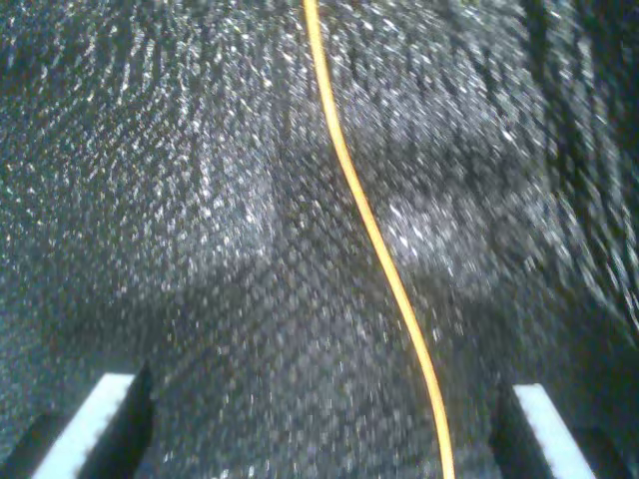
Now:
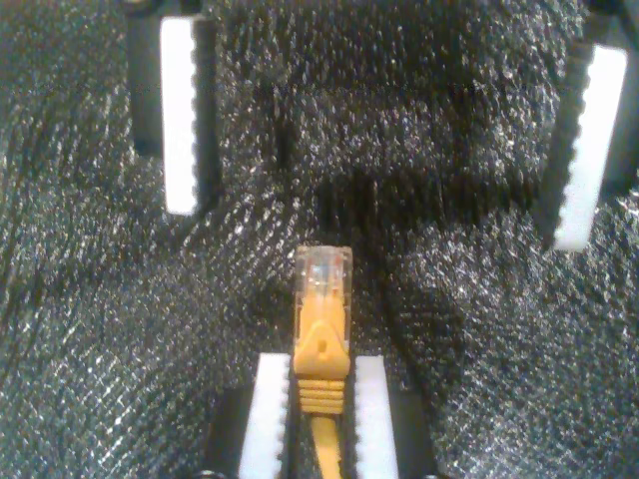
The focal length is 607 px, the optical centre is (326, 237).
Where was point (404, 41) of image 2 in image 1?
out of view
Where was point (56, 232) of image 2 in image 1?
out of view
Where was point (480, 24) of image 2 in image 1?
out of view
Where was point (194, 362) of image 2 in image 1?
out of view
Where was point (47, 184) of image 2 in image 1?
out of view
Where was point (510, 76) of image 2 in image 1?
out of view
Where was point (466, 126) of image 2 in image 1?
out of view
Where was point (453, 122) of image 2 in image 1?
out of view
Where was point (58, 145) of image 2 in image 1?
out of view
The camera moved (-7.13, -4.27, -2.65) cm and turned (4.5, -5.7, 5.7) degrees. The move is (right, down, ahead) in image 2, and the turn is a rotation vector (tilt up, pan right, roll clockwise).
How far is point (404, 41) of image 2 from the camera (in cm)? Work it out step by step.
Match in image 1: out of view, so can't triangulate
Estimated depth: about 38.5 cm
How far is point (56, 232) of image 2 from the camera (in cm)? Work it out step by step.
Match in image 1: out of view, so can't triangulate
Estimated depth: about 40.2 cm
